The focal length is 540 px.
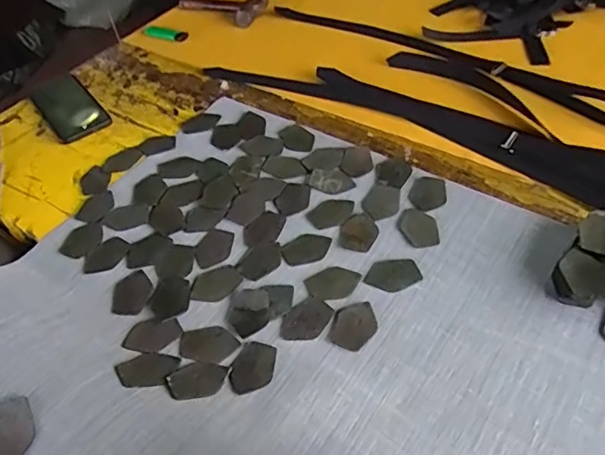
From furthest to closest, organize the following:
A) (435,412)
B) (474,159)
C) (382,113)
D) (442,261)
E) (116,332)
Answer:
(382,113) → (474,159) → (442,261) → (116,332) → (435,412)

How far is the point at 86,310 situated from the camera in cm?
53.9

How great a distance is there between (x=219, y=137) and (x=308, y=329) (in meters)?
0.327

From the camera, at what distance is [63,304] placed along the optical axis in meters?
0.542

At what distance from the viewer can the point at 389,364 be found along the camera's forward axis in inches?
19.36

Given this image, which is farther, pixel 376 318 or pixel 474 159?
pixel 474 159

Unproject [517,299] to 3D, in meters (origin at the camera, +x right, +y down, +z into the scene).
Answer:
(0.210, 0.070, 0.534)

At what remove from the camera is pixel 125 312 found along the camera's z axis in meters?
0.538

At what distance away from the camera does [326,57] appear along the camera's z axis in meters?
0.837

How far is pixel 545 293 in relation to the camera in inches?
21.17

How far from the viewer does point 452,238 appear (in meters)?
0.585

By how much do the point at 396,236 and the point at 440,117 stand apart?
225mm

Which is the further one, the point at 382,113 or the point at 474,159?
the point at 382,113

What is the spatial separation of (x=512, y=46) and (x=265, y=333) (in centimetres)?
60.1

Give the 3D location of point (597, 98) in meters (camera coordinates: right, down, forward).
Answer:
(0.376, -0.164, 0.704)

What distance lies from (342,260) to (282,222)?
8.6 cm

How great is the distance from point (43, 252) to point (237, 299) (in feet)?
0.783

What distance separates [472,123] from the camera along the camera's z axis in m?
0.711

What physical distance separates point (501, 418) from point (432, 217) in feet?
0.746

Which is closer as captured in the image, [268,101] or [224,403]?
[224,403]

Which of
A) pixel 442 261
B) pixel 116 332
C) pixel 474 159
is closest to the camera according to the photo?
pixel 116 332

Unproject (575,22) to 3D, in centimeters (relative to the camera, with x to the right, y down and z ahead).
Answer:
(42.1, -31.6, 85.2)

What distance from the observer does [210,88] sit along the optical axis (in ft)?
2.661
